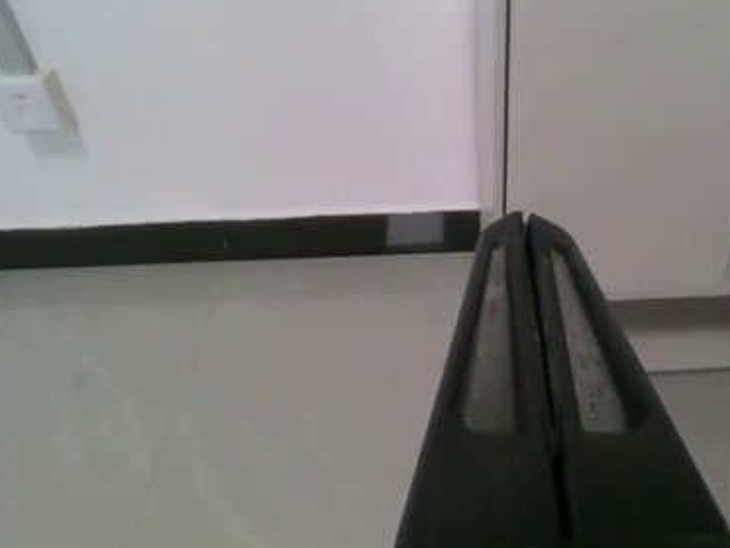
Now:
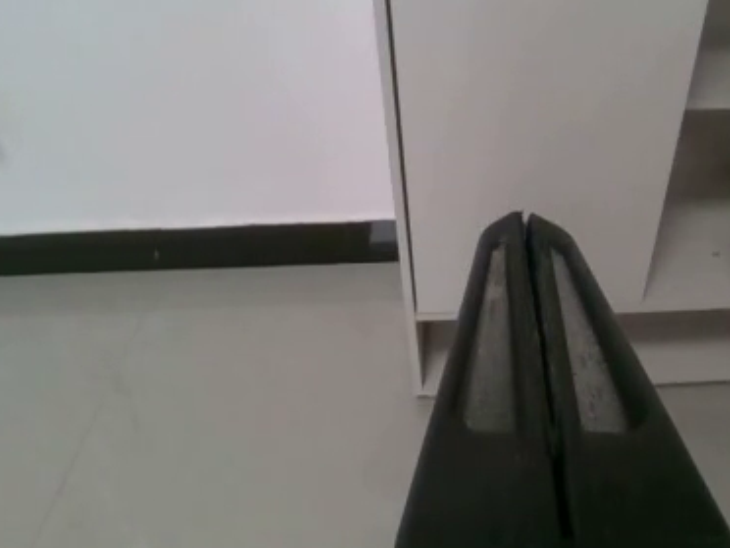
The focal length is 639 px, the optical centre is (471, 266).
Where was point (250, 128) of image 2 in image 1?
[326, 120]
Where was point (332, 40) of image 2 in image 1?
[412, 33]
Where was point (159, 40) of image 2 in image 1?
[244, 34]
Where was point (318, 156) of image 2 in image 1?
[391, 147]
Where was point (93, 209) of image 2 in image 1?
[168, 200]
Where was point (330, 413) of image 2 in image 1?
[411, 397]
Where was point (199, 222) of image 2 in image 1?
[270, 213]
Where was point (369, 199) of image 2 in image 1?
[438, 190]
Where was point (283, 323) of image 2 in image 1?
[356, 311]
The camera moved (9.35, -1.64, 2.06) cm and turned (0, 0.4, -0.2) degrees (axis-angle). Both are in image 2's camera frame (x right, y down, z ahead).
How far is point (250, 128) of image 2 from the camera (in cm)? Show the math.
In image 1: (326, 120)
Lens distortion: small
Without the rotation = (326, 120) rotated by (0, -0.4, 0.2) degrees = (322, 119)
Shift in x = 322 - 250 = 72 px
Pixels from centre = 322 - 471 = -149 px
Depth = (focal length × move right - pixels from centre × move ahead) / shift = (639 × 9.35 - (-149) × 2.06) / 72 = (5974.65 - (-306.94)) / 72 = 6281.59 / 72 = 87.2 cm
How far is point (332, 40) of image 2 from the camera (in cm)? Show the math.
In image 1: (412, 33)
Lens distortion: small
Without the rotation = (412, 33) rotated by (0, -0.4, 0.2) degrees = (408, 33)
Shift in x = 408 - 332 = 76 px
Pixels from centre = 408 - 471 = -63 px
Depth = (focal length × move right - pixels from centre × move ahead) / shift = (639 × 9.35 - (-63) × 2.06) / 76 = (5974.65 - (-129.78)) / 76 = 6104.43 / 76 = 80.3 cm
